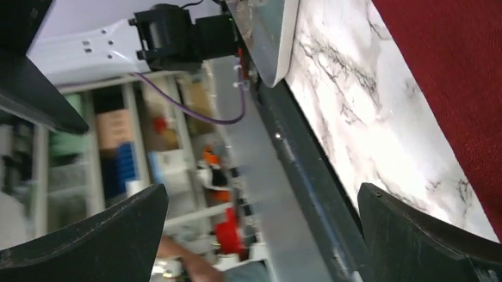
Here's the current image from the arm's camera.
- Say whether the arm needs to shift left or right to align with the cloth located at x=461, y=3.
= right
- How far must you still advance to be level with the cloth located at x=461, y=3 (centimetres)? Just the number.
= 5.3
